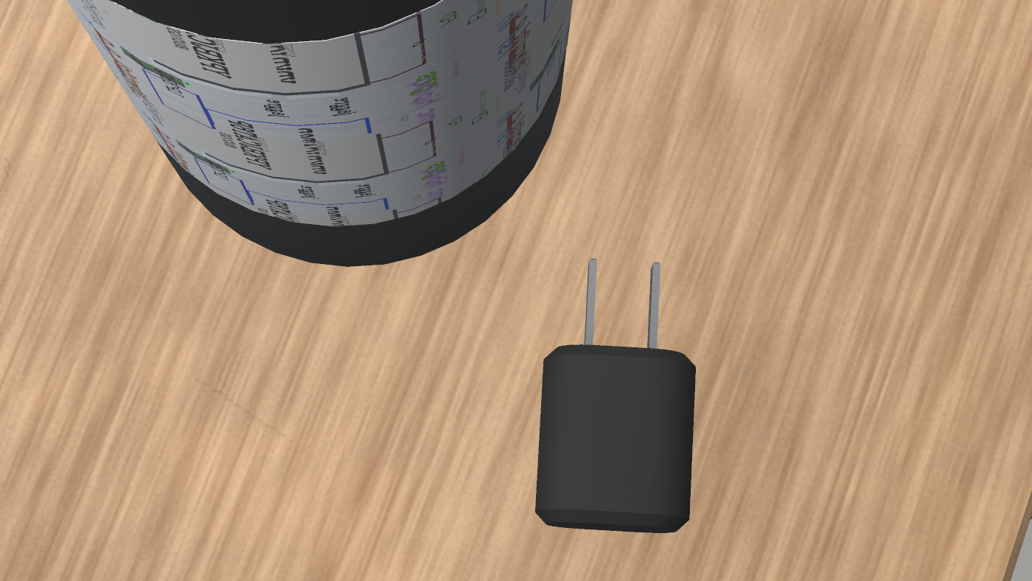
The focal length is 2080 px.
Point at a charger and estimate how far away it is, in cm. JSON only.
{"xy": [616, 431], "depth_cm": 40.1}
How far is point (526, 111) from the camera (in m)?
0.377
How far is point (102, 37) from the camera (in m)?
0.311
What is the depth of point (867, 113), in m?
0.436
